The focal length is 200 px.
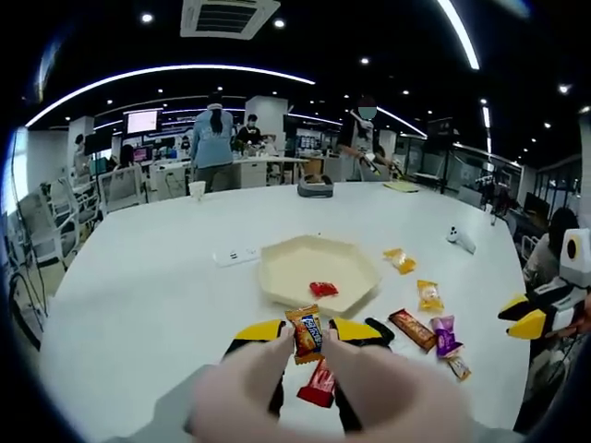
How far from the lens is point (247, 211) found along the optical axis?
63.6cm

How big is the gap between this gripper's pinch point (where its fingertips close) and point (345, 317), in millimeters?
170

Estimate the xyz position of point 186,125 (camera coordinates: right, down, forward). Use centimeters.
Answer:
(-354.5, -315.0, 459.3)

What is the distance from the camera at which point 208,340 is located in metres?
0.198

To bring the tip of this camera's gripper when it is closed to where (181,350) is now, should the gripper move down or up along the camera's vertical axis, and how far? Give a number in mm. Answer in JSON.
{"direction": "down", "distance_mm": 101}

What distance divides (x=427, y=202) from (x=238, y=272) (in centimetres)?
116.6

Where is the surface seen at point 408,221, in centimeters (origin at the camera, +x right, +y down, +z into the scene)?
(40.3, -2.3, 66.8)

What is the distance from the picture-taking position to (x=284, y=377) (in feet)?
0.551

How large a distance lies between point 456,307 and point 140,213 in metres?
0.983

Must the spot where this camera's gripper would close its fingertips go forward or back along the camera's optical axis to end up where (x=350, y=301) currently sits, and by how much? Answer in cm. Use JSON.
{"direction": "forward", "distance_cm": 15.9}

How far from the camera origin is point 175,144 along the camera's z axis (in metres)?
4.459

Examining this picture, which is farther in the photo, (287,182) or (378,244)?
(287,182)

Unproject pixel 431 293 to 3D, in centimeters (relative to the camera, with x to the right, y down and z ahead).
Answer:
(22.6, 11.4, 27.5)

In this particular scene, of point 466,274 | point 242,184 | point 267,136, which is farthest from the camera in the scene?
point 267,136

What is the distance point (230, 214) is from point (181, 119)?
19.918ft

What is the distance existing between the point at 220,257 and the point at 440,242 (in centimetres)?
63.0

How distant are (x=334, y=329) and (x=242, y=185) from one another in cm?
274.2

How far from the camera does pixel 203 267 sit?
338 millimetres

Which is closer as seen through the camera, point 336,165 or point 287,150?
point 287,150

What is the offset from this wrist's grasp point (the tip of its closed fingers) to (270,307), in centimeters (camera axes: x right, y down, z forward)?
(-4.6, 6.7, 14.4)

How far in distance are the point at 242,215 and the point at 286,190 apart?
38.9 centimetres

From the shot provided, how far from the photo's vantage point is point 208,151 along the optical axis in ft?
5.243

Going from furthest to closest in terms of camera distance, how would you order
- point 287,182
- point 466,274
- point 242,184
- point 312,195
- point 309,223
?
point 287,182 → point 242,184 → point 312,195 → point 309,223 → point 466,274

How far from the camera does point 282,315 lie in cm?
25.6

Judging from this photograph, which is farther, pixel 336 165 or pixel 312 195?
pixel 336 165

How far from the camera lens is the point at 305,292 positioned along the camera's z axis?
30.0 cm

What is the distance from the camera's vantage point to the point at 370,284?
1.002ft
